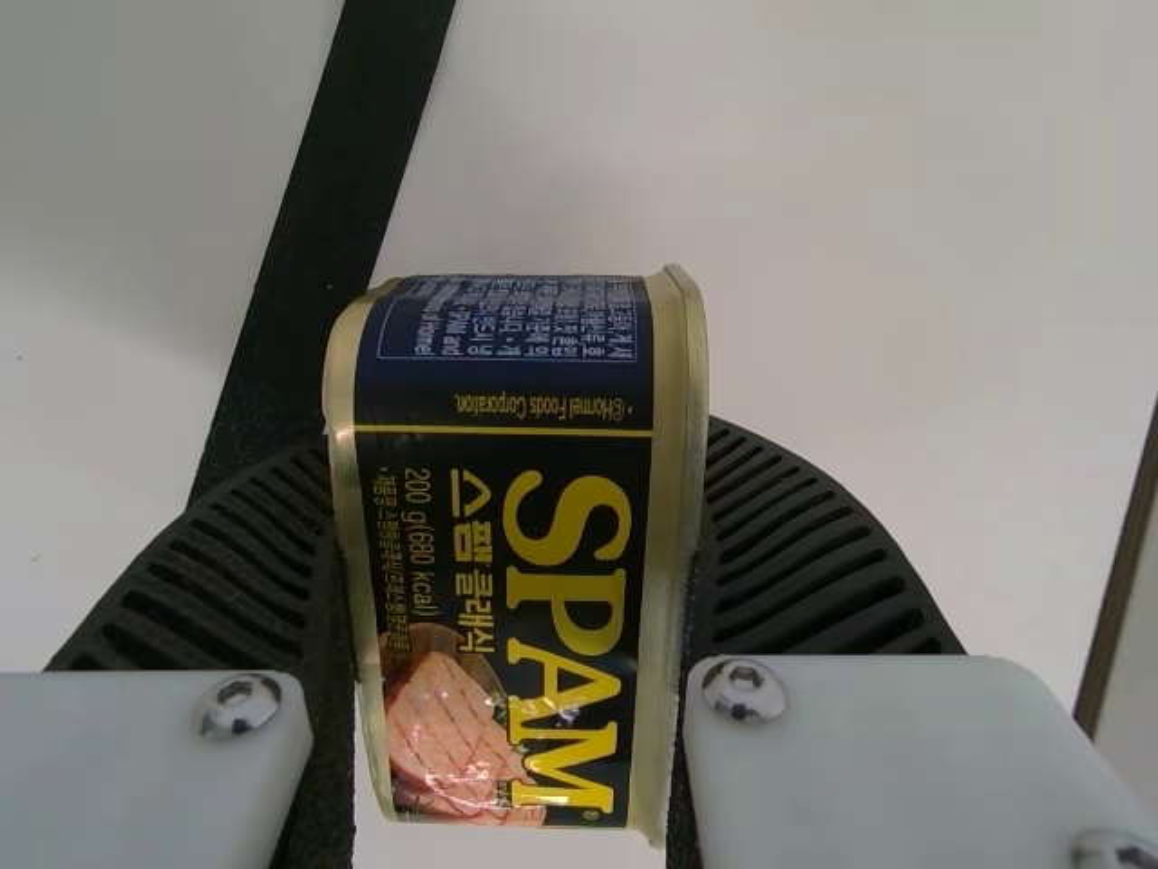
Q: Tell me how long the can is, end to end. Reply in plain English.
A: I'd guess 8.2 cm.
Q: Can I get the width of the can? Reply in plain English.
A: Looks like 4.5 cm.
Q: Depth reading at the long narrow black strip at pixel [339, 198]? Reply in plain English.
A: It's roughly 16.8 cm from the lens.
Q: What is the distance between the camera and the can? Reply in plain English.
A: Close to 8.7 cm.
